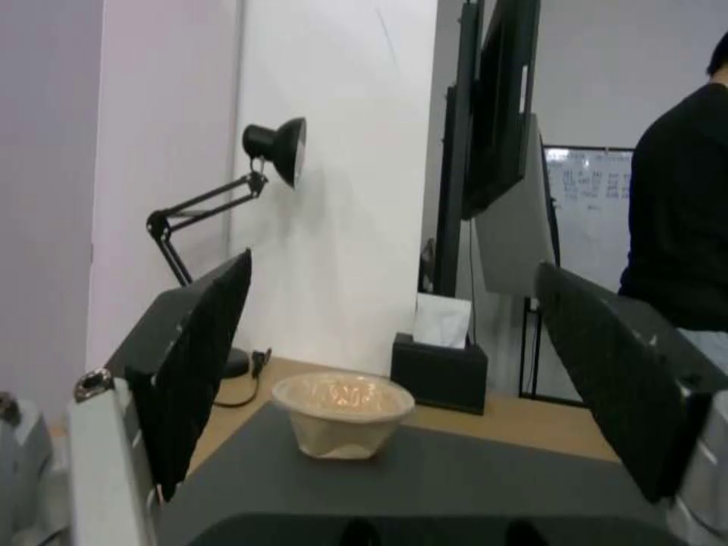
(1) Check whether the distance from the camera to pixel [683, 234] exceeds 500 mm. (yes/no)
Solution: yes
(2) How far would I have to move to get from pixel [716, 201] to pixel [432, 412] in a straight line? Tell me briefly.
Solution: Straight line: 1015 mm.
(3) What's the camera's distance to pixel [423, 45]? Tell me briefly.
Solution: Looks like 942 mm.
(4) So how far away from us is pixel [599, 68] in this picture? Tell me briefly.
Solution: About 2790 mm.
(5) Tell me how far into the scene pixel [432, 412] sits, measured from the camera. Answer in a sentence.
Solution: Pixel [432, 412] sits about 746 mm away.
(6) What's the depth to pixel [76, 348]? Tell me briefly.
Solution: Roughly 1008 mm from the viewpoint.
